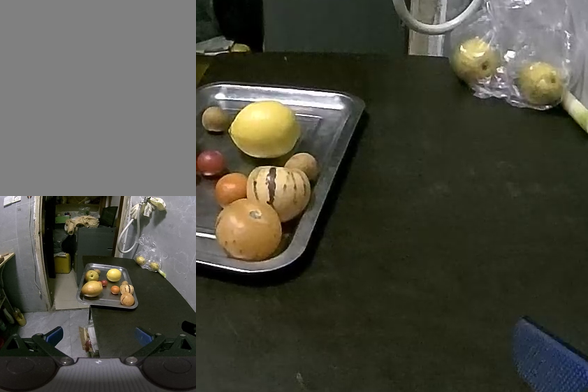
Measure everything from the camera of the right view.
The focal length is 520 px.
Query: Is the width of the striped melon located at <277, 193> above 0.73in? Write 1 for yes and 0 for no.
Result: 1
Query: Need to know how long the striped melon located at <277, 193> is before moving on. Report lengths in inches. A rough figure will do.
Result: around 2in
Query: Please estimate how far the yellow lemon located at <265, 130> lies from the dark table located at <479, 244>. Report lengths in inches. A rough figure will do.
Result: around 8in
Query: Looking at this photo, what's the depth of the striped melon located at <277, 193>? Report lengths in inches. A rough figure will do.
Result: around 15in
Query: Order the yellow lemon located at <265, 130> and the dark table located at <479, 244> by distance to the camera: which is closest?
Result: the dark table
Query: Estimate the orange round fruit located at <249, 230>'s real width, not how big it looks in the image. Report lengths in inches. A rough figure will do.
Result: around 2in
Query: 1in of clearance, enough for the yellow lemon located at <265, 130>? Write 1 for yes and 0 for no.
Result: 0
